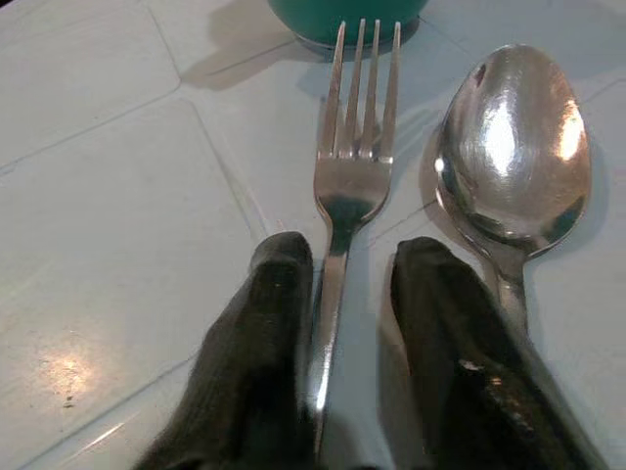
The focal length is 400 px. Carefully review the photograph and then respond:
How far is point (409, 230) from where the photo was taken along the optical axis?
0.12 metres

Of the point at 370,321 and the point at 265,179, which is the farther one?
the point at 265,179

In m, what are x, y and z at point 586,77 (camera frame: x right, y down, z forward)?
(0.096, -0.053, 0.139)

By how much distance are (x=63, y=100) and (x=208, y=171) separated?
8.3cm

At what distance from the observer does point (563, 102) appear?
0.11m

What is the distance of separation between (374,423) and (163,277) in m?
0.07

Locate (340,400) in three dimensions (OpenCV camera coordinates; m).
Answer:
(0.006, 0.038, 0.087)

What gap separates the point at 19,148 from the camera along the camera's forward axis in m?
0.15

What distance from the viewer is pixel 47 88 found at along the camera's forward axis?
0.17m

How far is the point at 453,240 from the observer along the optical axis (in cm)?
11.1

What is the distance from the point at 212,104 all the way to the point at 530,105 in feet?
0.36

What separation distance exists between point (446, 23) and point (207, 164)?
12.0 centimetres

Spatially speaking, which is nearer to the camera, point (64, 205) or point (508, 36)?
point (64, 205)

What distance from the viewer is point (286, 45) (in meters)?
0.17

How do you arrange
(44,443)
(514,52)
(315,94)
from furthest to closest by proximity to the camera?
(315,94)
(514,52)
(44,443)

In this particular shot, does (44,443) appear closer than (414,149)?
Yes

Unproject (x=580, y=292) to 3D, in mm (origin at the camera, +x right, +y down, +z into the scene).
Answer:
(68, 16, 100)

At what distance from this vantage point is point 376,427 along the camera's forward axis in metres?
0.08

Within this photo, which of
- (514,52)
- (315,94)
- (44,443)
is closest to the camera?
(44,443)

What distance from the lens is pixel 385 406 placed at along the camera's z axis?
8.5 cm

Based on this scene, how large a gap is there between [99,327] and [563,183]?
129mm

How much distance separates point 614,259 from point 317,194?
8.2cm

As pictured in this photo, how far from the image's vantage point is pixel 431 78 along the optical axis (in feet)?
0.47
